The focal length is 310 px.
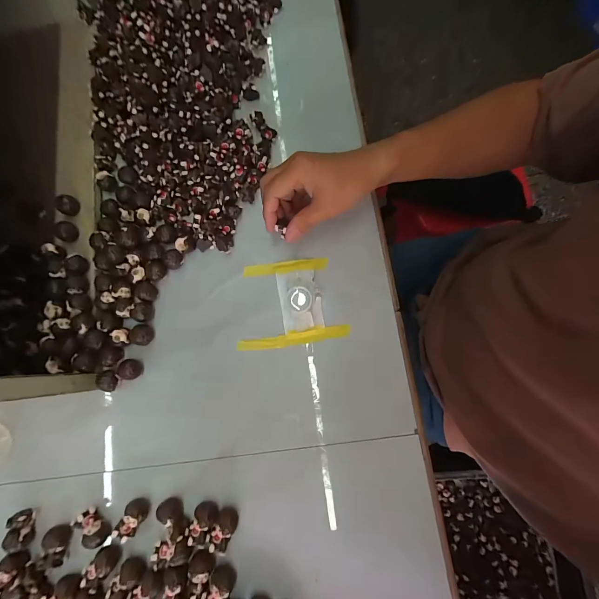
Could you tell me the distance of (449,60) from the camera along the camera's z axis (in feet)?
4.31

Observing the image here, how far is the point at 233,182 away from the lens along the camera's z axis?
0.40 metres

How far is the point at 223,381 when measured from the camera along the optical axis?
0.37 m

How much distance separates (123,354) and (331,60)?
1.836 feet

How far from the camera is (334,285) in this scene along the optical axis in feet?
1.27

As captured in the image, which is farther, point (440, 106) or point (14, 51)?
point (440, 106)

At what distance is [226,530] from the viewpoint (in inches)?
12.47

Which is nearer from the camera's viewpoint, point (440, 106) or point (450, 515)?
point (450, 515)

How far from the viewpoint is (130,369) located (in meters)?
0.36

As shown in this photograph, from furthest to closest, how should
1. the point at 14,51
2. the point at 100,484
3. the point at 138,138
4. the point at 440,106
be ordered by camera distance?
the point at 440,106 > the point at 14,51 > the point at 138,138 > the point at 100,484

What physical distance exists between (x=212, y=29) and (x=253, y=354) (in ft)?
1.53

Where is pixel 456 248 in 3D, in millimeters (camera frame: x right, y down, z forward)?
(249, -80, 482)

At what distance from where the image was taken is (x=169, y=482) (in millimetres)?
355

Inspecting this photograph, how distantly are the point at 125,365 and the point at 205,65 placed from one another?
41.4 cm

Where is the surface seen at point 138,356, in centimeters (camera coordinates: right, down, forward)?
(-20.2, 7.2, 38.3)

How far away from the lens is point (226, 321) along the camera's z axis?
1.258 feet

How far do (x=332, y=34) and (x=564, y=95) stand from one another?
0.36m

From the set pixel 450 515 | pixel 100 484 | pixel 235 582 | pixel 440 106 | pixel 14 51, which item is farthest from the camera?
pixel 440 106

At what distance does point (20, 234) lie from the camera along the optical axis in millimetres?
407

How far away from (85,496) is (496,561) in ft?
3.31

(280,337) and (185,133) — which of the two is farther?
(185,133)

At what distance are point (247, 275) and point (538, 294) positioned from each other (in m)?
0.32

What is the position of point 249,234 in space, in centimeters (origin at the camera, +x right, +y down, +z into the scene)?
(-6.7, -8.6, 40.4)
